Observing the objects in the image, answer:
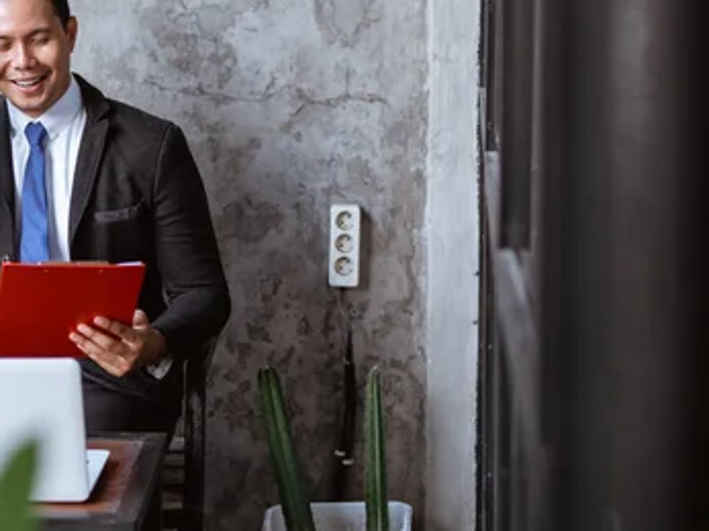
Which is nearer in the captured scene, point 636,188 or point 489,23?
point 636,188

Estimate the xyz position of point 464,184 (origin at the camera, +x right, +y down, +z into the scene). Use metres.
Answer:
(0.24, -0.18, 3.60)

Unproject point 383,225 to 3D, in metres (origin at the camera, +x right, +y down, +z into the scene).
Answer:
(0.06, -0.09, 3.66)

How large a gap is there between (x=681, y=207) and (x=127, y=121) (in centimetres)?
262

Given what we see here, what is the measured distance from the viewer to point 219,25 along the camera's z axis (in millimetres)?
3546

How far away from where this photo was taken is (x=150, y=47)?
354 cm

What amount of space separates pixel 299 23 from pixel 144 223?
2.14 feet

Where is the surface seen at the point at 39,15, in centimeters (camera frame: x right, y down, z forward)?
(-62, -49, 311)

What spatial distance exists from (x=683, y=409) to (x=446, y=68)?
2.93 m

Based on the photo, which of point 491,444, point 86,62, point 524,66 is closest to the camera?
point 524,66

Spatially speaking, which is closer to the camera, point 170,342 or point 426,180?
point 170,342

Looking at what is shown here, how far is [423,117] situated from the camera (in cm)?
362

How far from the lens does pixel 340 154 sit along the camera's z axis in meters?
3.63

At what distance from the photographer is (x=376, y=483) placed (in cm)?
340

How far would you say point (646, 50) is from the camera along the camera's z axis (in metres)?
0.68

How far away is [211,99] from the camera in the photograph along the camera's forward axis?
11.7 feet

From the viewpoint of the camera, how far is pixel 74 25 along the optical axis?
127 inches

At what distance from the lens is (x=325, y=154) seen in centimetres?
363

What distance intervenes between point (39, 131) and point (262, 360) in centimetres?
85

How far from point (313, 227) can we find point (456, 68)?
0.48 metres

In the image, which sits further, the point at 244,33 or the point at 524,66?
the point at 244,33

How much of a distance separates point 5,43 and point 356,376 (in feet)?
3.76

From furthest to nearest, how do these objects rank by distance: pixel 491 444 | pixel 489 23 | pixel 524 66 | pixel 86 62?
pixel 86 62
pixel 489 23
pixel 491 444
pixel 524 66
